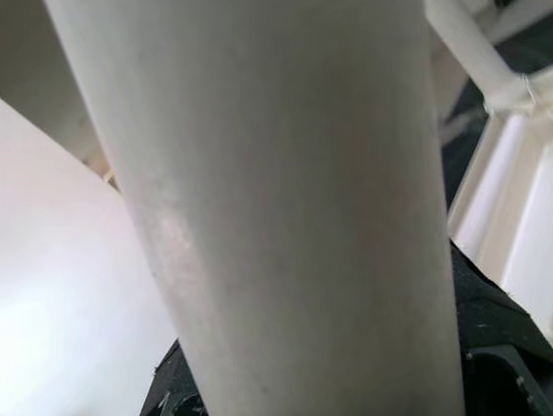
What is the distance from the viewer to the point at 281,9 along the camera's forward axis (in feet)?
0.152

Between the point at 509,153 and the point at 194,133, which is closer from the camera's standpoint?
the point at 194,133

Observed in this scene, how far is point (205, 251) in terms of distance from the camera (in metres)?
0.055

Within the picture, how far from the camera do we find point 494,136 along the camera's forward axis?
496 millimetres

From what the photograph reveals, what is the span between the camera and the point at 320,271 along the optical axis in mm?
54

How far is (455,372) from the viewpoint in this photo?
0.057 meters

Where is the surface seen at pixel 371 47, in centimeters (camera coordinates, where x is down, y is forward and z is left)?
(-2.0, 5.0, -1.2)

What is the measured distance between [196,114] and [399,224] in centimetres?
3.1

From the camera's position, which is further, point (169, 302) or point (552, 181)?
point (552, 181)

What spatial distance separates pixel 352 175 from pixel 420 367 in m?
0.028

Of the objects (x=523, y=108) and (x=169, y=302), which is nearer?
(x=169, y=302)

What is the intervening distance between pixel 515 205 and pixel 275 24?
440 mm

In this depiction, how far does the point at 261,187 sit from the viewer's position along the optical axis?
5.1cm

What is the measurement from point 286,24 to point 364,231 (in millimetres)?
28

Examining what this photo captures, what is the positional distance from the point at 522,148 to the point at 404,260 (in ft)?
1.611

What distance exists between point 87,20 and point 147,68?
0.011 m

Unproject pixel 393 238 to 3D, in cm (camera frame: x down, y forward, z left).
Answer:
(0.4, 5.5, -1.6)

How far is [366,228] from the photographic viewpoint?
2.13 inches

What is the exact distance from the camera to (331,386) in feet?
0.175

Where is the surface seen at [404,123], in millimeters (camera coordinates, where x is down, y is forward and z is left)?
(-11, 53, -17)

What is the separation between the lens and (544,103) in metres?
0.464
